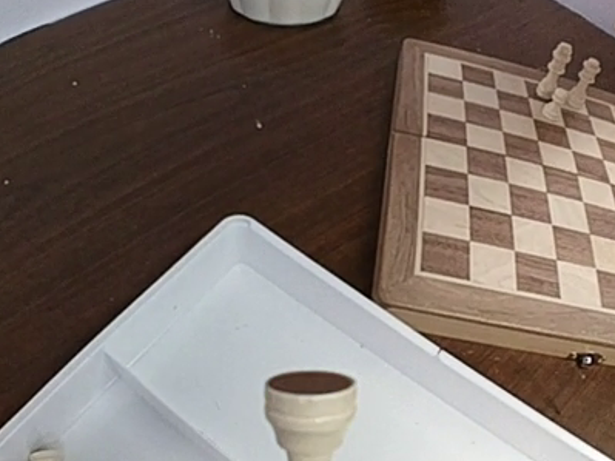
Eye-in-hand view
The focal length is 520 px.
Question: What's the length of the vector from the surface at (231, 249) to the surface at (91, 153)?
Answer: About 0.157 m.

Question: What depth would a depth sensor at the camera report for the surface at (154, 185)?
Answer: About 0.352 m.

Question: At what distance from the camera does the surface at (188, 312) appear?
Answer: About 0.288 m.

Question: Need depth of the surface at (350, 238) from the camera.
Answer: About 0.336 m.

